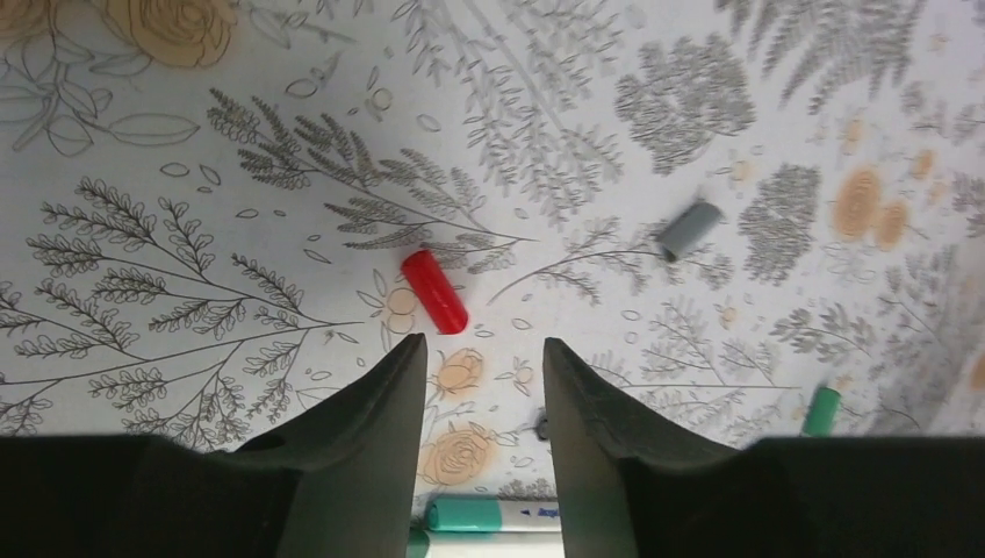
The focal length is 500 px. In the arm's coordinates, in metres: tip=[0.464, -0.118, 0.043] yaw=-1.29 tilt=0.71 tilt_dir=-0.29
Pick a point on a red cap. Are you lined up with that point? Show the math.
Red cap: at (435, 291)
Where the gripper would land if it went straight down: (449, 312)
Offset right in the image ~ -0.005 m
Offset up in the image ~ 0.009 m
Image right, in the arm's axes = (cos(yaw), sin(yaw)) = (cos(-1.29), sin(-1.29)) = (0.277, -0.961)
Image up, in the arm's axes = (-sin(yaw), cos(yaw)) = (0.961, 0.277)
Move = offset right * image right + offset up * image up = -0.005 * (0.277, -0.961) + 0.009 * (0.961, 0.277) = (0.007, 0.007) m
Goal = tip + move = (0.464, -0.118) + (0.007, 0.007) = (0.471, -0.111) m
Length of the move = sqrt(0.007**2 + 0.007**2) = 0.010 m
Lined up (within 0.02 m)? 0.010 < 0.02, so yes
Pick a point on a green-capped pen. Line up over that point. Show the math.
Green-capped pen: at (465, 513)
Where the gripper would land if it went straight down: (449, 312)
Offset right in the image ~ 0.005 m
Offset up in the image ~ -0.090 m
Image right, in the arm's axes = (cos(yaw), sin(yaw)) = (cos(-1.29), sin(-1.29)) = (0.277, -0.961)
Image up, in the arm's axes = (-sin(yaw), cos(yaw)) = (0.961, 0.277)
Move = offset right * image right + offset up * image up = 0.005 * (0.277, -0.961) + (-0.090) * (0.961, 0.277) = (-0.085, -0.030) m
Goal = tip + move = (0.464, -0.118) + (-0.085, -0.030) = (0.379, -0.148) m
Length of the move = sqrt((-0.085)**2 + (-0.030)**2) = 0.090 m
Lined up already (within 0.02 m)? 0.090 >= 0.02, so no
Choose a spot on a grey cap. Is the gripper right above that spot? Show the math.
Grey cap: at (690, 228)
Where the gripper would land if it went straight down: (449, 312)
Offset right in the image ~ 0.112 m
Offset up in the image ~ 0.022 m
Image right, in the arm's axes = (cos(yaw), sin(yaw)) = (cos(-1.29), sin(-1.29)) = (0.277, -0.961)
Image up, in the arm's axes = (-sin(yaw), cos(yaw)) = (0.961, 0.277)
Move = offset right * image right + offset up * image up = 0.112 * (0.277, -0.961) + 0.022 * (0.961, 0.277) = (0.052, -0.102) m
Goal = tip + move = (0.464, -0.118) + (0.052, -0.102) = (0.516, -0.220) m
Length of the move = sqrt(0.052**2 + (-0.102)**2) = 0.114 m
Lined up (within 0.02 m)? 0.114 >= 0.02, so no
